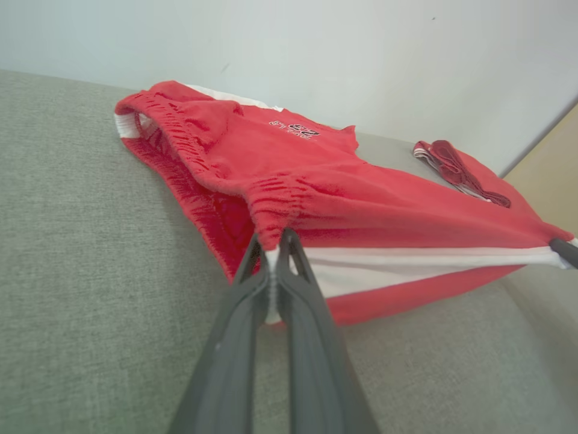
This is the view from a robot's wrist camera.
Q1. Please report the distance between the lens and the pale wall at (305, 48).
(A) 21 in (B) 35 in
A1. A

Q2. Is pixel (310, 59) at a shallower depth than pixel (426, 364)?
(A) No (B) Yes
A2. A

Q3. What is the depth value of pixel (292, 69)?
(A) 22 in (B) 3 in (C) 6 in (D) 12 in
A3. A

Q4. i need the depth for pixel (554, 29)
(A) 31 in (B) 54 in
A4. A

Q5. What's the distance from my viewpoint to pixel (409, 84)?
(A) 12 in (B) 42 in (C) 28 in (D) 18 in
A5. C

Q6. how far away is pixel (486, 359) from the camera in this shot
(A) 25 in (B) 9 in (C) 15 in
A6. B

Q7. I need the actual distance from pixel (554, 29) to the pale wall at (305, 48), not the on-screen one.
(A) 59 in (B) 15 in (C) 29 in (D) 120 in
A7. C

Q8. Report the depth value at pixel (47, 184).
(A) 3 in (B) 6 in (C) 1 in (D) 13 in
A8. B

